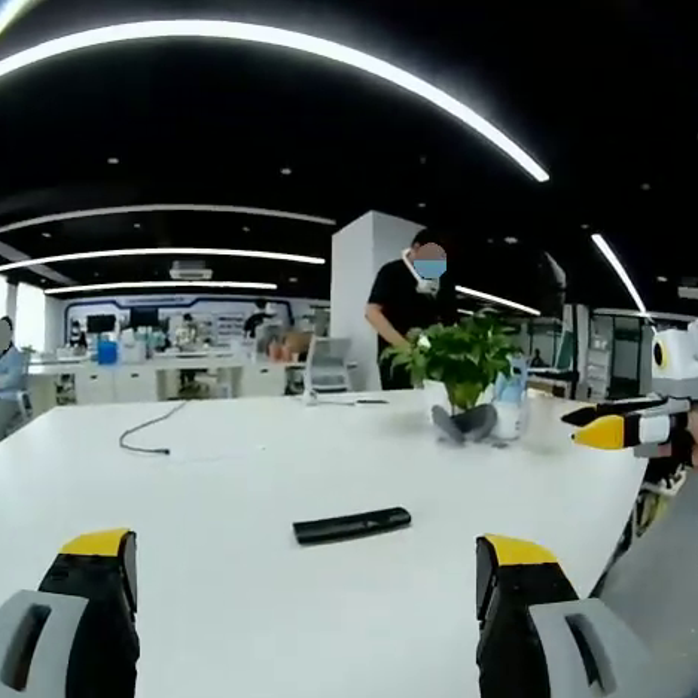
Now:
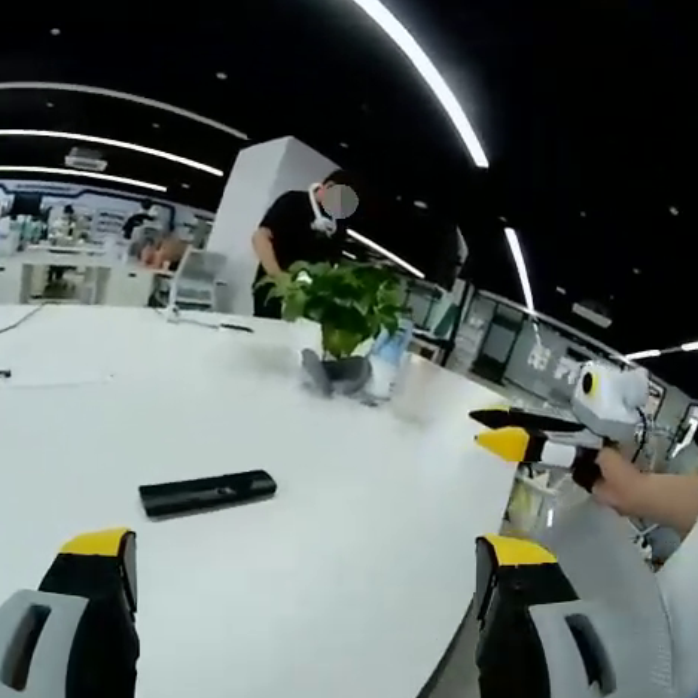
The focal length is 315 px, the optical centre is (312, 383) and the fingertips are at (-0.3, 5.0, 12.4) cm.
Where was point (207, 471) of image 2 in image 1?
[352, 510]
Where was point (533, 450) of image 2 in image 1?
[630, 432]
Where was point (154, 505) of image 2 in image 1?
[305, 536]
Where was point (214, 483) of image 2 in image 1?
[358, 518]
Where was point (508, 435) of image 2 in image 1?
[602, 425]
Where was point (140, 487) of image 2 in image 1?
[294, 524]
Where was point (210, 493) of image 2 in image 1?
[354, 525]
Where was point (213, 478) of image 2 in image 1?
[357, 515]
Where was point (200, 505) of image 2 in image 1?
[345, 534]
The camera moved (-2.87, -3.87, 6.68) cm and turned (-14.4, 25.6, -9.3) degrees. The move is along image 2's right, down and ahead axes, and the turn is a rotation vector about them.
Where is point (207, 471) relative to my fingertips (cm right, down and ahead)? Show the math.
Same point in image 1: (352, 510)
Lens distortion: too large to triangulate
Depth ~ 34.0 cm
Right of the camera ~ -12.1 cm
Down from the camera ~ 10.1 cm
Offset = (right, down, depth) - fingertips = (-12.1, 10.1, 34.0) - (-0.3, 5.0, 12.4) = (-11.8, 5.1, 21.6) cm
Between the fingers? no
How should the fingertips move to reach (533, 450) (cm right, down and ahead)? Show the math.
Same point in image 1: (630, 432)
Lens distortion: too large to triangulate
Depth ~ 25.2 cm
Right of the camera ~ 21.9 cm
Down from the camera ~ 6.6 cm
Offset = (right, down, depth) - fingertips = (21.9, 6.6, 25.2) - (-0.3, 5.0, 12.4) = (22.2, 1.6, 12.8) cm
Between the fingers? no
